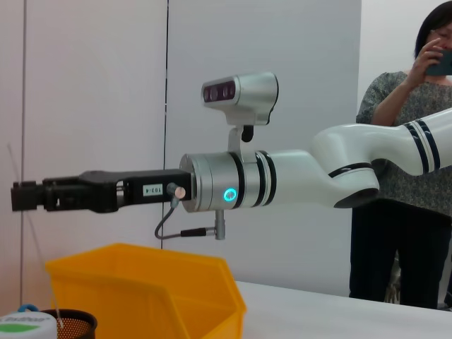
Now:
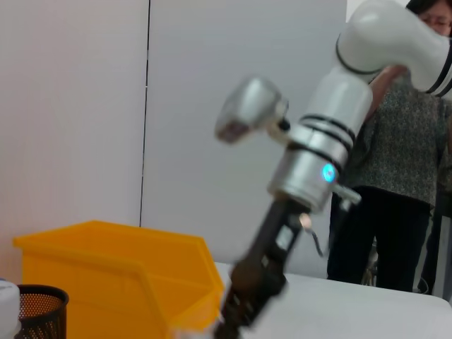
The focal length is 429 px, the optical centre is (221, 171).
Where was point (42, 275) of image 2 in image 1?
[70, 299]
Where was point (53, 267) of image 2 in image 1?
[80, 291]
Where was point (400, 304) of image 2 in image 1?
[424, 322]
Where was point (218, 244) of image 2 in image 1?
[239, 262]
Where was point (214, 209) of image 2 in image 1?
[234, 228]
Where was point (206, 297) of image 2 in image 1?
[229, 319]
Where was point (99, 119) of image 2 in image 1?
[121, 143]
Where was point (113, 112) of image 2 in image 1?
[134, 136]
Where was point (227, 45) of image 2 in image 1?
[243, 67]
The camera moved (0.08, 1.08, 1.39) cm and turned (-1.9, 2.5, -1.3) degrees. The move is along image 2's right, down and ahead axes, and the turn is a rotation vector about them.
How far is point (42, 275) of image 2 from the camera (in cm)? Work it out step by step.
Same point in image 1: (70, 299)
Lens distortion: small
Without the rotation = (70, 299) rotated by (1.9, -2.5, 1.3) degrees = (47, 282)
Disparity in y = 282 - 275 = 7 px, too small to triangulate
Estimated depth ~ 49.8 cm
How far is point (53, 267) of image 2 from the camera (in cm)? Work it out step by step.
Same point in image 1: (80, 291)
Lens distortion: small
Without the rotation = (80, 291) rotated by (1.9, -2.5, 1.3) degrees = (58, 274)
Disparity in y = 274 - 267 = 7 px, too small to triangulate
Estimated depth ~ 48.9 cm
